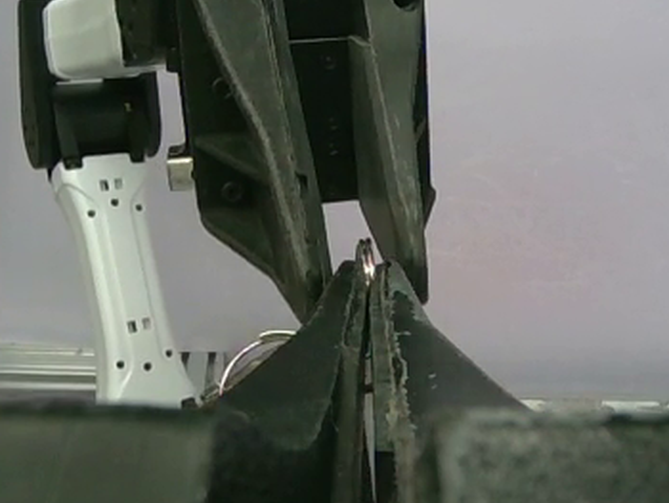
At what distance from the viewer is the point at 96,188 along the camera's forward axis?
21.19 inches

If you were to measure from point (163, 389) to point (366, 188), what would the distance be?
383 mm

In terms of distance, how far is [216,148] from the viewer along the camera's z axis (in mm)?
200

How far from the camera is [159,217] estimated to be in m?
0.810

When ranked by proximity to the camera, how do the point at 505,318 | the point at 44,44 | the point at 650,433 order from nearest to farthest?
the point at 650,433
the point at 44,44
the point at 505,318

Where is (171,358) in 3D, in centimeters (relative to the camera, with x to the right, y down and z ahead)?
(-11.5, 7.5, 54.5)

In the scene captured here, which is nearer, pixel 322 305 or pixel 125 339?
pixel 322 305

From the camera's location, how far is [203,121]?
0.206 m

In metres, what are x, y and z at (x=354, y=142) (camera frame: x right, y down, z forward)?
(0.006, -0.030, 0.206)

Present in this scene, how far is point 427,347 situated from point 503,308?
0.820 m

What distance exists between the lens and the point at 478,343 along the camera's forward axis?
2.990 ft

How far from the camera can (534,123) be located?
0.796 meters

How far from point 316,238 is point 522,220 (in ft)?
2.372

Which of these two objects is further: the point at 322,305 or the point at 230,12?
the point at 230,12

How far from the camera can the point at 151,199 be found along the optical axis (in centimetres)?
80.1

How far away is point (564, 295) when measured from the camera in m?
0.894

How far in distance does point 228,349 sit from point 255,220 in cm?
70.6

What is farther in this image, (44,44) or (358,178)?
(44,44)

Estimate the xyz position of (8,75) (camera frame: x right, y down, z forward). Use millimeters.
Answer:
(-316, -171, 730)

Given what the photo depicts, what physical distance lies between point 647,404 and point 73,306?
2.290ft

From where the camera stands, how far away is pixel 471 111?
78.6 cm

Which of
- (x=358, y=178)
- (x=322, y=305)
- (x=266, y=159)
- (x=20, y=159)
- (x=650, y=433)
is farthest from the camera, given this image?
(x=20, y=159)

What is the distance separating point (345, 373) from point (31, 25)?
0.499 m
